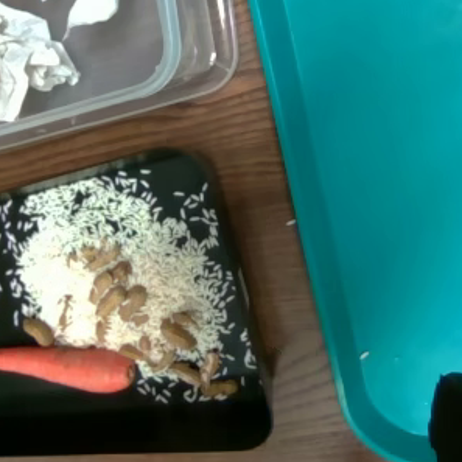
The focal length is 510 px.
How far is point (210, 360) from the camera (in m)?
0.332
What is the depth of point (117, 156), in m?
0.326
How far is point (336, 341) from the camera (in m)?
0.293
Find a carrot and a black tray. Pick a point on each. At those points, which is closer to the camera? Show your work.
Carrot: pixel (92, 369), depth ≈ 34.5 cm
Black tray: pixel (24, 416), depth ≈ 40.3 cm
Compare the depths: 34.5 < 40.3
Answer: carrot
